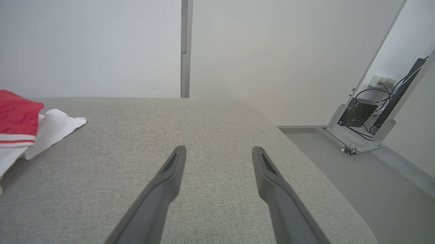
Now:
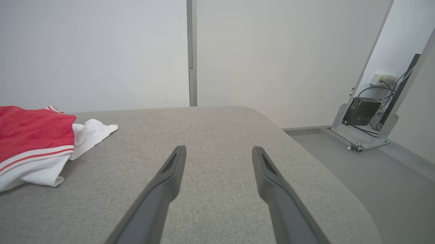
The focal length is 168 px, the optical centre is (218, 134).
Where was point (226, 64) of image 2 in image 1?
[223, 52]
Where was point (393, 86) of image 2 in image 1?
[391, 89]
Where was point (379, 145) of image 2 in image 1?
[372, 149]
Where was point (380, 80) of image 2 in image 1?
[379, 82]
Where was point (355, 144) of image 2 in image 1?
[349, 147]
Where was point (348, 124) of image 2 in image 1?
[342, 125]
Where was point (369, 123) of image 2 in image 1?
[364, 125]
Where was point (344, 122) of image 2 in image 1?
[339, 122]
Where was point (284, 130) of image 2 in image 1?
[280, 127]
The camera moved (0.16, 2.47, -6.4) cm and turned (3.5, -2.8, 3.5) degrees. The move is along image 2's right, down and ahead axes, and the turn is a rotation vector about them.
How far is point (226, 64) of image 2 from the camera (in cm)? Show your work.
Match in image 1: (223, 52)
Lens distortion: small
Without the rotation = (223, 52) rotated by (-3.5, 2.8, -3.5) degrees = (226, 64)
Disparity in x = 226 - 226 = 0 px, too small to triangulate
Estimated depth: about 77.7 cm
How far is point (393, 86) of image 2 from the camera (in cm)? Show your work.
Match in image 1: (391, 89)
Lens distortion: too large to triangulate
Estimated depth: about 127.5 cm
